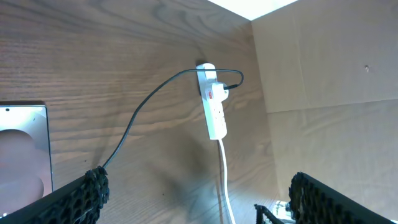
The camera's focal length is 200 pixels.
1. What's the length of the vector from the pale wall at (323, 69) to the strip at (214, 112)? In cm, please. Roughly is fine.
48 centimeters
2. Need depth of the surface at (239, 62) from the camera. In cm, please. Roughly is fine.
75 centimeters
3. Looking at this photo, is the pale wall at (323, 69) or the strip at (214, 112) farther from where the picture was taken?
the pale wall
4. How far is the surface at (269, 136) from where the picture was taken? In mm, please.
886 millimeters
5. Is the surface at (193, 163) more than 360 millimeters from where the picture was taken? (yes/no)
yes
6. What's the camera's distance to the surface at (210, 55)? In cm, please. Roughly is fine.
60 centimeters
